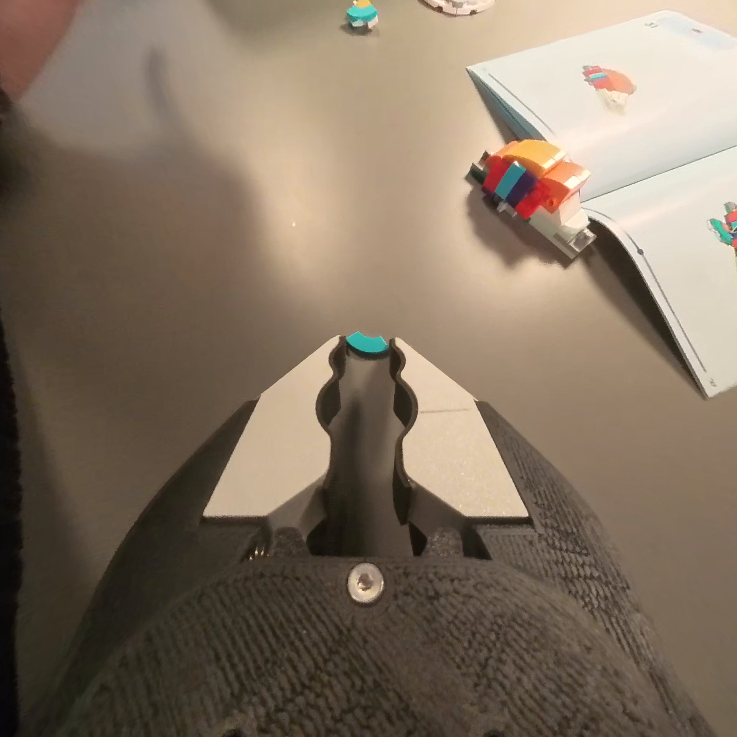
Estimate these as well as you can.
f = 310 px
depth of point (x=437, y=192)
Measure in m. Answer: 0.184 meters
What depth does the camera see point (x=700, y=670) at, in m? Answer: 0.122 meters
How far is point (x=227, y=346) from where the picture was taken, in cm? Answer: 15.5 centimeters
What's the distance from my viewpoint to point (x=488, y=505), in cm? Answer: 6.6 centimeters
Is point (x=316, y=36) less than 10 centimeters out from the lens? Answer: No
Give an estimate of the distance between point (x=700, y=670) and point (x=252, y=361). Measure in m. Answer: 0.227 meters
